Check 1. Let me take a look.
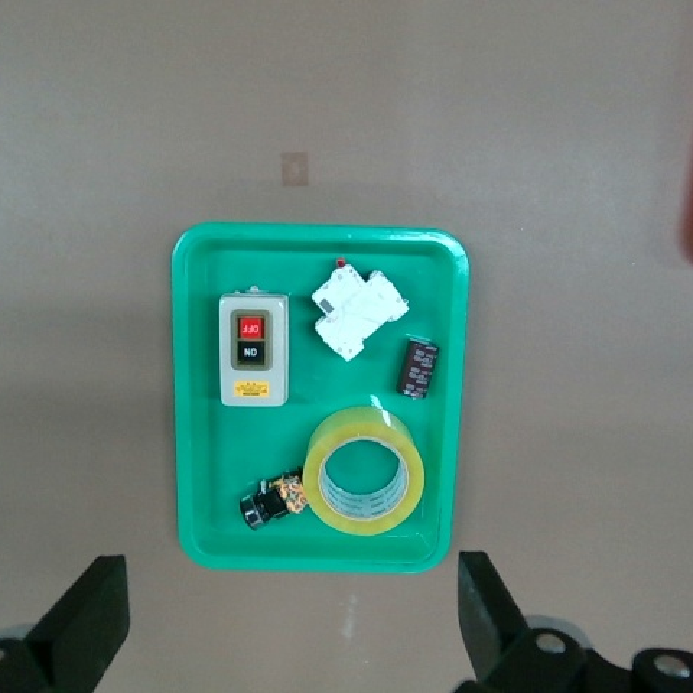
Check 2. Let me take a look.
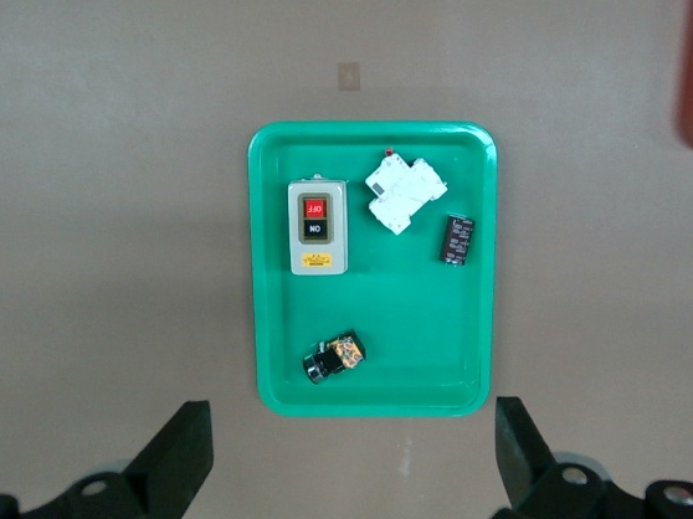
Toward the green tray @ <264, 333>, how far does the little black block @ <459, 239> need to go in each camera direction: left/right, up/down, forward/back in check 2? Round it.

21cm left, then 10cm down, then 1cm forward

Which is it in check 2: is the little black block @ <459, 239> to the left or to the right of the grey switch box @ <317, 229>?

right

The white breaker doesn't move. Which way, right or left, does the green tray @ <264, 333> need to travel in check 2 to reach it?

right

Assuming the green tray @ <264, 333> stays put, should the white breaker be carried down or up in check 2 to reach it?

down

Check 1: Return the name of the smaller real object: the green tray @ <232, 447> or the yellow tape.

the yellow tape

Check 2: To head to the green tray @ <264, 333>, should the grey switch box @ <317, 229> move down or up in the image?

down

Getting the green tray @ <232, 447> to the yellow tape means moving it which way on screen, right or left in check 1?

right

